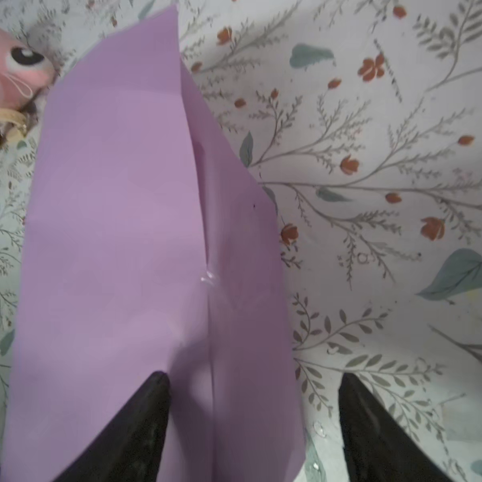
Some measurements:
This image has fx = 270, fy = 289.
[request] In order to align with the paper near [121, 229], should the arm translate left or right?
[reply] left
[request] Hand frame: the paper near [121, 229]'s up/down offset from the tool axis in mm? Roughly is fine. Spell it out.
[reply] thirty-eight millimetres up
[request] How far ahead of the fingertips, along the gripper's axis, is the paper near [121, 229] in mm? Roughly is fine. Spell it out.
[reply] forty-one millimetres
